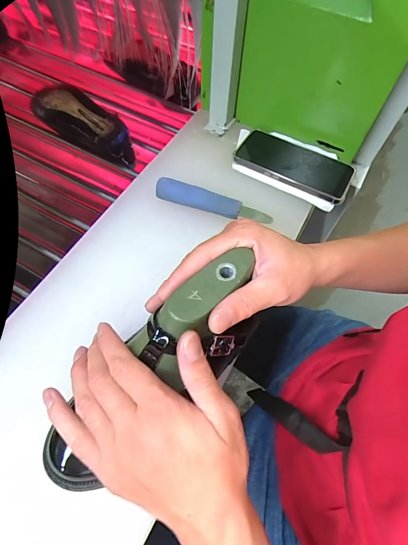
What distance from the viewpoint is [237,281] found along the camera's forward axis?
0.828ft

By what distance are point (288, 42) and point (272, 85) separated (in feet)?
0.263

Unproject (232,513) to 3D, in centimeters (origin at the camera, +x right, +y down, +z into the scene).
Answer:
(1.9, 16.5, 21.4)

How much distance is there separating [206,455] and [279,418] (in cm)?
18.9

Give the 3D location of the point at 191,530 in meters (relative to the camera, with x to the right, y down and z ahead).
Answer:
(-0.008, 0.176, 0.214)

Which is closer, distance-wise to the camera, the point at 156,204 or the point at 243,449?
the point at 243,449

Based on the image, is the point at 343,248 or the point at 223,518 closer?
the point at 223,518

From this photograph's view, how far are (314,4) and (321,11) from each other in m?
0.011

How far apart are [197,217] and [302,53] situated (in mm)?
254

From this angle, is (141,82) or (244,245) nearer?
(244,245)

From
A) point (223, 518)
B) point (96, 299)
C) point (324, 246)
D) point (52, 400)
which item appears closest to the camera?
point (223, 518)

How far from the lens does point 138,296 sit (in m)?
0.382

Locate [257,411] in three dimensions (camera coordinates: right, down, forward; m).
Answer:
(0.082, 0.212, 0.480)

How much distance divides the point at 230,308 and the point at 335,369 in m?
0.204

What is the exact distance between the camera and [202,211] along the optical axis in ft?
1.363

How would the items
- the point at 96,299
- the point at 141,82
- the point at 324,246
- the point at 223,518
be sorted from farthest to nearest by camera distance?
1. the point at 141,82
2. the point at 96,299
3. the point at 324,246
4. the point at 223,518

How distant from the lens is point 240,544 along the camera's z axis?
209 mm

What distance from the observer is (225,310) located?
238 millimetres

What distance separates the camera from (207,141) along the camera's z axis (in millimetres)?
485

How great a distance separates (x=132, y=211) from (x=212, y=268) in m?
0.191

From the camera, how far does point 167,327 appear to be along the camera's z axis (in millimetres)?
239

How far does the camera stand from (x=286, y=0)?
0.347 meters

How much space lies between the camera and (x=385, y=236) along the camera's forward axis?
0.328 meters
